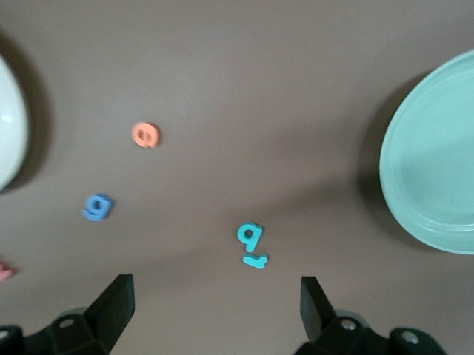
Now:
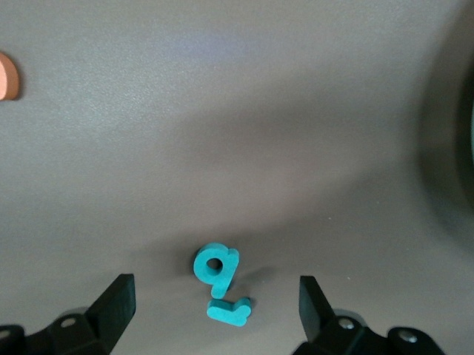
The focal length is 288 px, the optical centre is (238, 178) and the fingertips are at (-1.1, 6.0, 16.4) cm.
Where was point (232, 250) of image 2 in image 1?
[258, 226]
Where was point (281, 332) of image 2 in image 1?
[284, 273]
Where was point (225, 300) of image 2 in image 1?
[253, 254]
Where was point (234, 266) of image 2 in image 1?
[259, 235]
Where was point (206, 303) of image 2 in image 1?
[242, 254]
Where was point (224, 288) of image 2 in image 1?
[253, 247]
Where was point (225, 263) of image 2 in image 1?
[254, 232]
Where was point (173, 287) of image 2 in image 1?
[226, 244]
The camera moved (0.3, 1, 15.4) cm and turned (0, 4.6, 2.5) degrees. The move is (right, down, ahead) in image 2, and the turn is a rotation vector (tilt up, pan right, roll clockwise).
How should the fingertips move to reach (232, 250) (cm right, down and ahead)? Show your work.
In image 1: (258, 226)
Lens distortion: small
Without the rotation = (258, 226) rotated by (0, -4.6, -2.5) degrees = (237, 225)
Parallax in y = 225 - 250 = -25 px
Pixels from centre = 225 - 178 = 47 px
Depth = (focal length * move down - pixels from centre * move ahead) / parallax = (288 * 1 - 47 * 15.4) / (-25) = (288 - 723.8) / (-25) = -435.8 / (-25) = 17.4 cm
Right of the camera = (x - centre x) * depth / focal length = (232 - 238) * 17.4 / 288 = -0.4 cm
Down from the camera = (y - centre y) * depth / focal length = (250 - 178) * 17.4 / 288 = 4.3 cm
From the fingertips = (right, down, depth) - fingertips = (-0.4, 4.3, 17.4) - (-1.1, 6.0, 16.4) = (0.7, -1.7, 1.0) cm
Would the fingertips close on that exact spot? maybe
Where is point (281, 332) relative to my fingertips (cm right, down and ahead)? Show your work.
In image 1: (284, 273)
Lens distortion: small
Without the rotation = (284, 273) rotated by (0, -4.6, -2.5) degrees = (265, 270)
Parallax in y = 270 - 332 = -62 px
Pixels from centre = 270 - 178 = 92 px
Depth = (focal length * move down - pixels from centre * move ahead) / parallax = (288 * 1 - 92 * 15.4) / (-62) = (288 - 1416.8) / (-62) = -1128.8 / (-62) = 18.2 cm
Right of the camera = (x - centre x) * depth / focal length = (281 - 238) * 18.2 / 288 = 2.7 cm
Down from the camera = (y - centre y) * depth / focal length = (332 - 178) * 18.2 / 288 = 9.7 cm
From the fingertips = (right, down, depth) - fingertips = (2.7, 9.7, 18.2) - (-1.1, 6.0, 16.4) = (3.8, 3.7, 1.8) cm
Would the fingertips close on that exact spot? no
